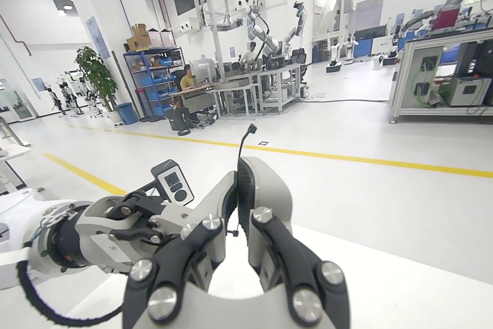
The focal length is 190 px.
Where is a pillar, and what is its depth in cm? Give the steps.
Position in the image: (85, 1)
Endpoints: (90, 41), (150, 14)
Apparent span = √((150 − 90)² + (41 − 14)²) = 66 px
Real span ≈ 148.9 cm
Distance from the camera = focal length × real span ÷ apparent span = 190 × 148.9 ÷ 66 = 428.7 cm
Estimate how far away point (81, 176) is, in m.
2.667
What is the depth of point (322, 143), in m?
2.387
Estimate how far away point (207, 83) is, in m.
3.955
